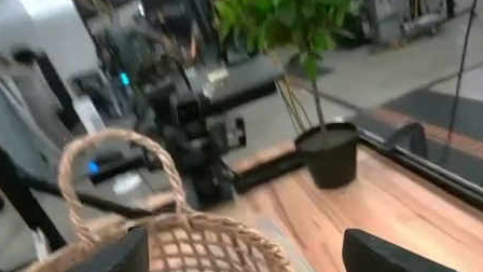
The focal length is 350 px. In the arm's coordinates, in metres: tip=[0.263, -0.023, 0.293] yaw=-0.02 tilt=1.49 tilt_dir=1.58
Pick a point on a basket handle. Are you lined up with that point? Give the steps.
Basket handle: pixel (90, 140)
Going straight down, the gripper lands: below the picture
Offset right in the picture ≈ -0.163 m
Offset up in the picture ≈ 0.270 m
Picture right, in the arm's axes = (cos(yaw), sin(yaw)) = (cos(-0.02), sin(-0.02)) = (1.000, -0.020)
Picture up, in the arm's axes = (-sin(yaw), cos(yaw)) = (0.020, 1.000)
Move = offset right * picture right + offset up * picture up = -0.163 * (1.000, -0.020) + 0.270 * (0.020, 1.000) = (-0.158, 0.273) m
Goal = tip + move = (0.263, -0.023) + (-0.158, 0.273) = (0.105, 0.250) m
Length of the move = sqrt((-0.158)^2 + 0.273^2) = 0.315 m
Lined up (within 0.02 m)? 0.315 >= 0.02, so no
